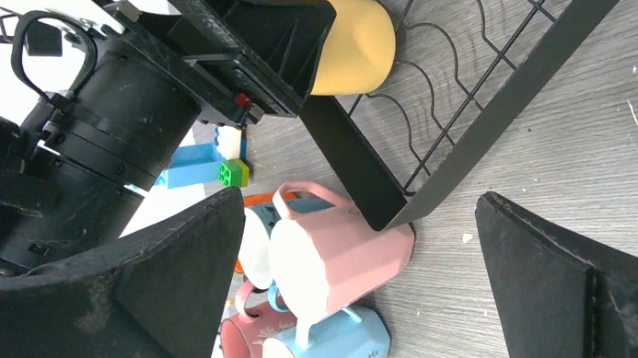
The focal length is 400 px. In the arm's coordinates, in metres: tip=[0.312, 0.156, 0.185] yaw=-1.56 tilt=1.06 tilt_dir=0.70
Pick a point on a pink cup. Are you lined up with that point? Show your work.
Pink cup: at (335, 258)
Going straight down, the gripper lands at: (557, 156)
Error right in the picture ≈ -0.115 m
Error up in the picture ≈ -0.080 m
Picture right, in the arm's axes = (cos(yaw), sin(yaw)) = (cos(-1.56), sin(-1.56)) = (0.011, -1.000)
Picture up, in the arm's axes = (-sin(yaw), cos(yaw)) = (1.000, 0.011)
Move = error right × picture right + error up × picture up = -0.115 × (0.011, -1.000) + (-0.080) × (1.000, 0.011) = (-0.081, 0.114) m
Target = tip + move = (0.312, 0.156) + (-0.081, 0.114) = (0.231, 0.270) m
Distance to move = √((-0.081)² + 0.114²) = 0.140 m
Lined up (within 0.02 m)? 0.140 ≥ 0.02, so no
